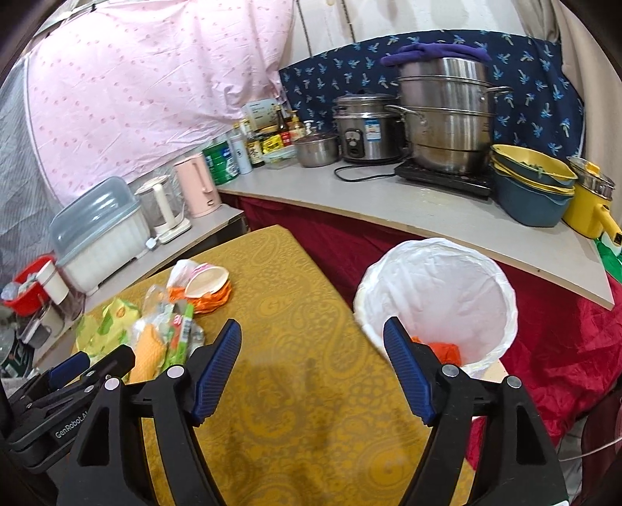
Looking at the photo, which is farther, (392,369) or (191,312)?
(191,312)

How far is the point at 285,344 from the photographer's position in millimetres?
322

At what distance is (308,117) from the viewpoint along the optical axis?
1178mm

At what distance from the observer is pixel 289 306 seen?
1.244 feet

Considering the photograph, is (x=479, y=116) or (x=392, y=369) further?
(x=479, y=116)

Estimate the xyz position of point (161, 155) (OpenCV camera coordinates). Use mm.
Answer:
(-655, -459, 818)

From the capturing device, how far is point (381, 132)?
0.71 m

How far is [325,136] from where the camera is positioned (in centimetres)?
83.5

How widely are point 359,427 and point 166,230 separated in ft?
2.84

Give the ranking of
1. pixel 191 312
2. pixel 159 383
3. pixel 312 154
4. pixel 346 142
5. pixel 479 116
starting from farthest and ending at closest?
pixel 312 154 → pixel 346 142 → pixel 479 116 → pixel 191 312 → pixel 159 383

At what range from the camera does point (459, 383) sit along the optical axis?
2.49 inches

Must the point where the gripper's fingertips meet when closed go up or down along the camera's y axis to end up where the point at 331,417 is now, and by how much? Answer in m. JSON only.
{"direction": "down", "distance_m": 0.136}

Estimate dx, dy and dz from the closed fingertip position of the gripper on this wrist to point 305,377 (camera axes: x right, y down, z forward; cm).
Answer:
(-1.0, 10.6, 14.4)

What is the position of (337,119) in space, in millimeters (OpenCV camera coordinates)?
(89, -515, 762)

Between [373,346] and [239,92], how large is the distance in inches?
50.26

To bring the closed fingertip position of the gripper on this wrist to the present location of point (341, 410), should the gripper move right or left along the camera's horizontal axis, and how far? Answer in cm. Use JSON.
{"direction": "right", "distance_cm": 3.1}

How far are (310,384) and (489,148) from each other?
0.67m

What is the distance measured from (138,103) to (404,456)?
1254 millimetres

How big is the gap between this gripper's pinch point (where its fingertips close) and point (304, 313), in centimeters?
23.7

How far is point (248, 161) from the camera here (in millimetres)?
1039

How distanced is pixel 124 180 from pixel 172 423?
3.230 feet

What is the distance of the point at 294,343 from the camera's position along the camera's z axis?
32.0 cm

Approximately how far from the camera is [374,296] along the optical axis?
366 millimetres

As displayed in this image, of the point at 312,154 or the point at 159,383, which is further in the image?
the point at 312,154

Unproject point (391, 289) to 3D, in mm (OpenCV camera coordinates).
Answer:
(142, 50, 418)

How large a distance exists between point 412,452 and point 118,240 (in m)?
0.92

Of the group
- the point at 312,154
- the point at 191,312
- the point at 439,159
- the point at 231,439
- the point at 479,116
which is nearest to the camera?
the point at 231,439
